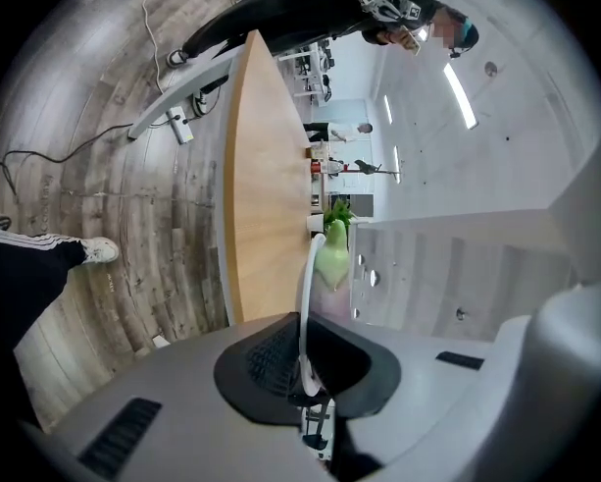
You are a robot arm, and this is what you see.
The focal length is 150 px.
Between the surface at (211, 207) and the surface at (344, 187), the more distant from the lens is the surface at (344, 187).
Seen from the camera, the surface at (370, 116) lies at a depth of 4.44 m.
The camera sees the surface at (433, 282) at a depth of 3.01 m.
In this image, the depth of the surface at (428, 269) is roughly 3.26 m.
